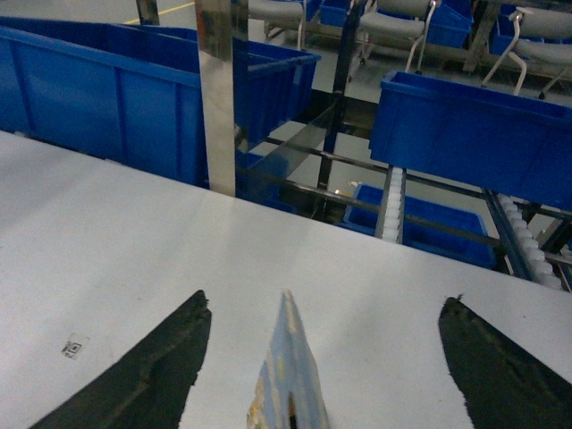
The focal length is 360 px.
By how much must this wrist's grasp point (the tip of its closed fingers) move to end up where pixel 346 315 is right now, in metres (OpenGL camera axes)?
(0.041, -0.067, -0.240)

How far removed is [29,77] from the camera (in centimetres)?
55.5

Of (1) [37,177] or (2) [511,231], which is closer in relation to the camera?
(1) [37,177]

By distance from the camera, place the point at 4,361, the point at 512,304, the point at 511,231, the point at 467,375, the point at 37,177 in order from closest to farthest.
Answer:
the point at 467,375 < the point at 4,361 < the point at 512,304 < the point at 37,177 < the point at 511,231

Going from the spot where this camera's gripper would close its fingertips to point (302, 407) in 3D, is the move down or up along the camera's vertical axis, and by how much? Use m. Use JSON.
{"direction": "down", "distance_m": 0.048}

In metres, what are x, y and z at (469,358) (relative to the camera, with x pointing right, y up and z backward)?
(0.042, -0.033, -0.086)

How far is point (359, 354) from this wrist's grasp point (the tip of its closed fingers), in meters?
0.23

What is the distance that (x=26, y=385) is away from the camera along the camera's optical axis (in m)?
0.27

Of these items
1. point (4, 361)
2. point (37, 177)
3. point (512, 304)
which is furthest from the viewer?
point (37, 177)

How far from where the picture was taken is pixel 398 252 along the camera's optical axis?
16.17 inches

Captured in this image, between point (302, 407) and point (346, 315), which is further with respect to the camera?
point (346, 315)

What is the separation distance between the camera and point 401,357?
312 mm

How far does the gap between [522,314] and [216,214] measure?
347 mm

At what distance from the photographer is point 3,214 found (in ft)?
1.33

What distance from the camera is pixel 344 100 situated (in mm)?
1070

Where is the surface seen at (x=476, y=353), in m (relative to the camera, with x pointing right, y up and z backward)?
(0.043, -0.031, -0.083)

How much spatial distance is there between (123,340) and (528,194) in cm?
80.5

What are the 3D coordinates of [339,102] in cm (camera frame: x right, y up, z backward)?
(13.5, 35.4, -106.0)

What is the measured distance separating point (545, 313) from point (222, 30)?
0.43 m

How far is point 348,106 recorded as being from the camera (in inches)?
43.19

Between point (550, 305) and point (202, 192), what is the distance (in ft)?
1.36

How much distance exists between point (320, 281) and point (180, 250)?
15.3 cm

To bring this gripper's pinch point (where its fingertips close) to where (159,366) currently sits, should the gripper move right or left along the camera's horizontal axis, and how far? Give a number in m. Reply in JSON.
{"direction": "left", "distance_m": 0.035}

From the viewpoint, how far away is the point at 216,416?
0.26 m

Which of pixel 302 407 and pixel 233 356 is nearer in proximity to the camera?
pixel 302 407

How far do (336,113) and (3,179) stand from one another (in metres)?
0.84

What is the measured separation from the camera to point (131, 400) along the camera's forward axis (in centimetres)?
6.2
